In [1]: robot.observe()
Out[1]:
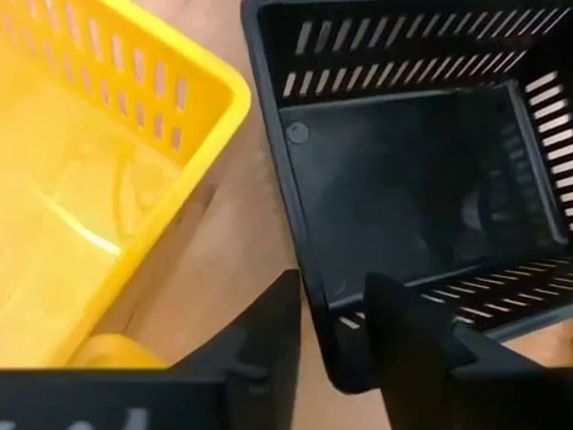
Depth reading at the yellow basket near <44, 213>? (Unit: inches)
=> approximately 5.4 inches
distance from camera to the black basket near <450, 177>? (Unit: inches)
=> approximately 6.9 inches
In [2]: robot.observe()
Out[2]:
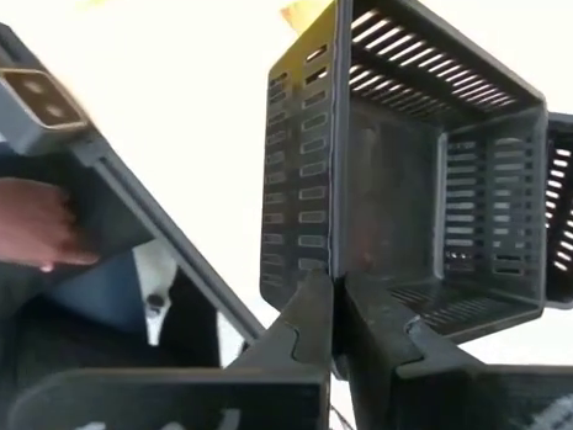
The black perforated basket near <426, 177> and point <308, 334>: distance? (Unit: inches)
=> approximately 7.5 inches
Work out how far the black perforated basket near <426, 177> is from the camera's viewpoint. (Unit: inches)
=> approximately 9.3 inches
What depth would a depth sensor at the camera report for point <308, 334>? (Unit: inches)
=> approximately 2.7 inches
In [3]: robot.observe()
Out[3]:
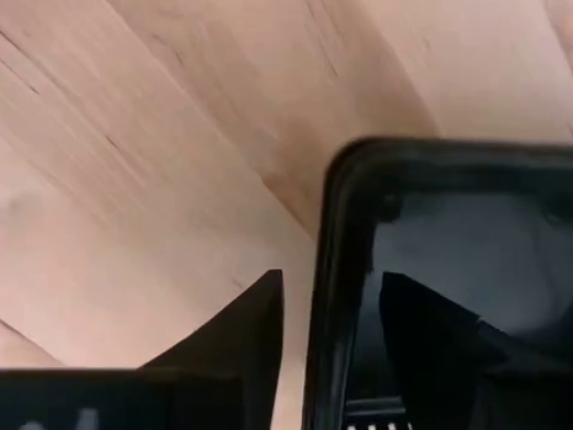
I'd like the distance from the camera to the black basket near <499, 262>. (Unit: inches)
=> approximately 5.2 inches
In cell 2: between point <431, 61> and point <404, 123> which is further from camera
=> point <404, 123>
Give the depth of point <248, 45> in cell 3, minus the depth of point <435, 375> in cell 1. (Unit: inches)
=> 1.8 inches
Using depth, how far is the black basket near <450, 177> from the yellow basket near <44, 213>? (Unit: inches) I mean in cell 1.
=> approximately 6.4 inches
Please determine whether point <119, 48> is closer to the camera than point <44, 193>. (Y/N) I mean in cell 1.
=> Y
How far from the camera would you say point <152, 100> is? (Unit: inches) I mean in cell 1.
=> approximately 4.9 inches
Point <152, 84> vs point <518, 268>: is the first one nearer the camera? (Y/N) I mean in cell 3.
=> Y
